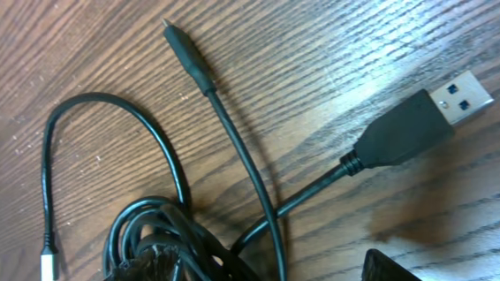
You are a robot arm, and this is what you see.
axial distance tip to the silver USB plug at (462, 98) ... 14 millimeters.
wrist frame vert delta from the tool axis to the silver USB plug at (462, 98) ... 52 millimeters up.
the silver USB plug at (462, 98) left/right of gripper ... Right.
